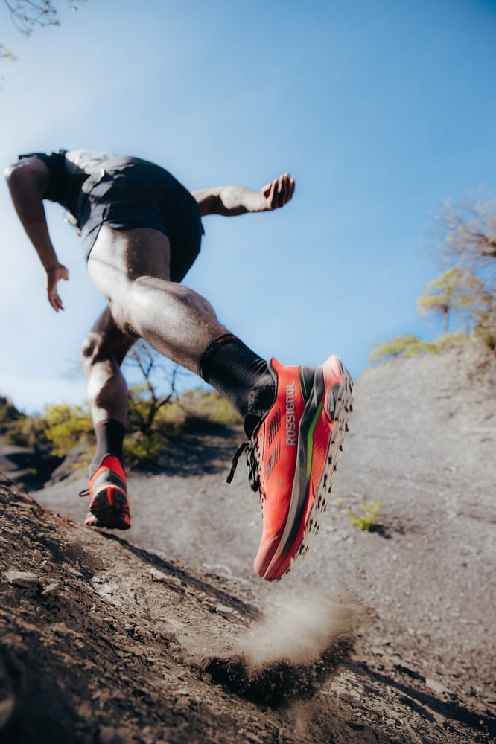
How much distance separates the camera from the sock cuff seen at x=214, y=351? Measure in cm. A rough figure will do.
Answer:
59cm.
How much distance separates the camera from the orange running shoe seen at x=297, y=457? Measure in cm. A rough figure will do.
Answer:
58cm.
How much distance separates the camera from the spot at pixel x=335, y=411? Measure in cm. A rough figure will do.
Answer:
59cm.
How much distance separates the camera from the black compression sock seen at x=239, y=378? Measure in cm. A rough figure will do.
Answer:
59cm.
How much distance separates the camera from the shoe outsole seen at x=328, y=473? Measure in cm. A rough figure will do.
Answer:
60cm.
